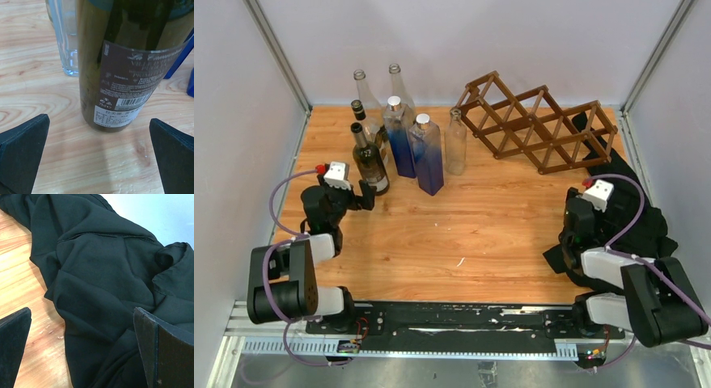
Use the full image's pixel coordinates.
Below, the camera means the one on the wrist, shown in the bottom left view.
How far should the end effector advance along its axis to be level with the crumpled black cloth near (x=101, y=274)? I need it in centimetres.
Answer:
6.3
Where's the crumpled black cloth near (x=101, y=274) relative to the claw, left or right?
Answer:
right
